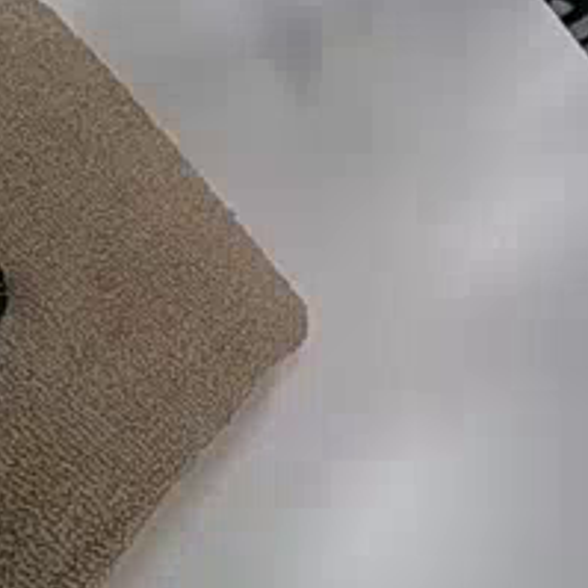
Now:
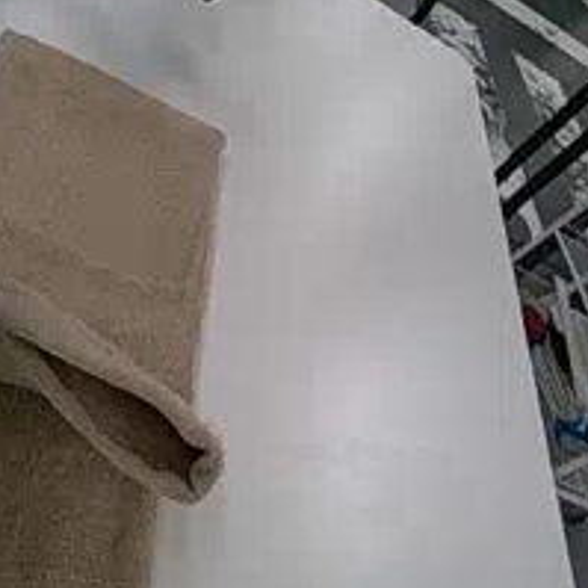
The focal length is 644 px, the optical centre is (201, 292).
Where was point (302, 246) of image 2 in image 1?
[383, 409]
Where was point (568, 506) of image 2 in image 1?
out of view
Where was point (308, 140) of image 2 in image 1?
[462, 231]
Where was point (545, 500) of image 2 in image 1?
out of view
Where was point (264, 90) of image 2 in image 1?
[426, 132]
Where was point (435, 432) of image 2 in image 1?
out of view
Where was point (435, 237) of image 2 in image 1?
out of view
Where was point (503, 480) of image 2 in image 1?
out of view
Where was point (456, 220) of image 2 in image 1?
out of view
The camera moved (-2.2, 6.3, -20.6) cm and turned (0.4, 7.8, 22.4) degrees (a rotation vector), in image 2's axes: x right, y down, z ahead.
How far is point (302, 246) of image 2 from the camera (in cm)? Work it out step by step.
Same point in image 1: (383, 409)
Lens distortion: small
Without the rotation = (383, 409) rotated by (-0.4, -7.8, -22.4) degrees = (324, 351)
Disparity in y = 351 - 246 = 105 px
Pixels from centre = 351 - 292 = 59 px
Depth = (focal length × move down - pixels from centre × move ahead) / disparity = (644 × 6.3 - 59 × (-20.6)) / 105 = (4057.2 - (-1215.4)) / 105 = 5272.6 / 105 = 50.2 cm
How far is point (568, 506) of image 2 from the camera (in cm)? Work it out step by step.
Same point in image 1: out of view, so can't triangulate
Depth by eye ≈ 172.0 cm
